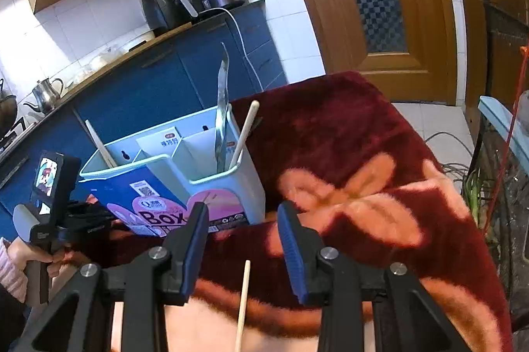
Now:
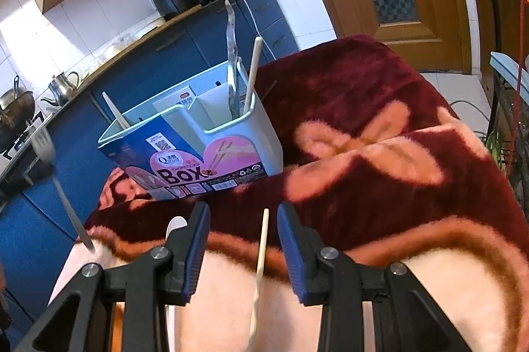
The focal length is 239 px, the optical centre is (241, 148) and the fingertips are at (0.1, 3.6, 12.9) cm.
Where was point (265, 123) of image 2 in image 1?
[249, 170]
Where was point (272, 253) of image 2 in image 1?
[253, 304]
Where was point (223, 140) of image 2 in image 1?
[208, 192]
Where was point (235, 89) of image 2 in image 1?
[222, 136]
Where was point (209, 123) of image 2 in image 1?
[194, 172]
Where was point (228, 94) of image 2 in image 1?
[215, 141]
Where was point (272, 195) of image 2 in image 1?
[254, 246]
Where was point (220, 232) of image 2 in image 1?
[201, 278]
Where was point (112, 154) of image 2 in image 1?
[93, 189]
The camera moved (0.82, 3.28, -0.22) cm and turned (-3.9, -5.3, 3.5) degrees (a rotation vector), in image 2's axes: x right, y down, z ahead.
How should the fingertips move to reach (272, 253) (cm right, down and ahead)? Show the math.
In image 1: (253, 304)
Lens distortion: too large to triangulate
Estimated depth ≈ 17.3 cm
Right of the camera ≈ 2.4 cm
Down from the camera ≈ 8.2 cm
Offset = (right, down, depth) - fingertips = (2.4, 8.2, 17.3) - (0.1, 3.6, 12.9) = (2.3, 4.6, 4.4) cm
Would the fingertips close on that exact spot? no
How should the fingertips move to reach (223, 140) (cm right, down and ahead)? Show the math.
In image 1: (208, 192)
Lens distortion: small
Corrected for the turn = (208, 192) rotated by (3.9, 5.3, -3.5) degrees = (233, 176)
Disparity in y = 176 - 140 = 36 px
Pixels from centre = 176 - 148 = 28 px
Depth = (focal length * move down - pixels from centre * move ahead) / disparity = (239 * 3.28 - 28 * (-0.22)) / 36 = (783.92 - (-6.16)) / 36 = 790.08 / 36 = 21.9 cm
Right of the camera = (x - centre x) * depth / focal length = (223 - 241) * 21.9 / 239 = -1.6 cm
Down from the camera = (y - centre y) * depth / focal length = (140 - 148) * 21.9 / 239 = -0.7 cm
Offset = (right, down, depth) - fingertips = (-1.6, -0.7, 21.9) - (0.1, 3.6, 12.9) = (-1.7, -4.3, 9.0) cm
Would the fingertips close on that exact spot? no
